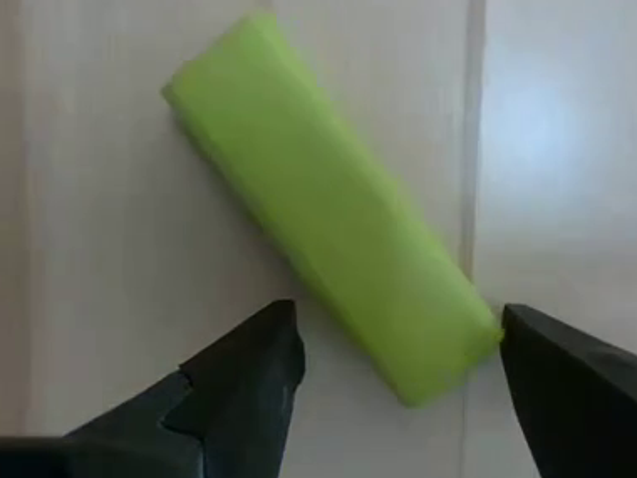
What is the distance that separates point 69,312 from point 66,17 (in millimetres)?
63

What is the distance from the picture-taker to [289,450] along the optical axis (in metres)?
0.119

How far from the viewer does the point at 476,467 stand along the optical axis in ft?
0.378

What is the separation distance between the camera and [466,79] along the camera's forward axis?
0.359 feet

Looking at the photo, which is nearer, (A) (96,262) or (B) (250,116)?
(B) (250,116)

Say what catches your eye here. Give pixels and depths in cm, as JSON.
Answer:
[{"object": "green bar", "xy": [331, 207], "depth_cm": 9.9}]

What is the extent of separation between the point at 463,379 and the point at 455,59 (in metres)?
0.067

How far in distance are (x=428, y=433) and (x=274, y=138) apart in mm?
70

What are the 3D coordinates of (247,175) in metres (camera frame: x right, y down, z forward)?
(-0.013, -0.012, 0.100)

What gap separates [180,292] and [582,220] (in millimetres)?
86

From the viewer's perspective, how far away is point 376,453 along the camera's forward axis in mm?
117

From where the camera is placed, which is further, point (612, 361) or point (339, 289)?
point (339, 289)

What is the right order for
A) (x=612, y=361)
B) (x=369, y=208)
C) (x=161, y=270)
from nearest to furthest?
(x=612, y=361), (x=369, y=208), (x=161, y=270)

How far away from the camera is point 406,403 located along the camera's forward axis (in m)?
0.104

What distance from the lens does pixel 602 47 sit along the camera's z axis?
10.6 centimetres

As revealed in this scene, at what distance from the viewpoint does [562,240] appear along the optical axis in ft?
0.360

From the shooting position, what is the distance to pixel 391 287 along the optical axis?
0.100 m

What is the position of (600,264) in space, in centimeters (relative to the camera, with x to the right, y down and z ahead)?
(5.9, 0.5, 10.9)
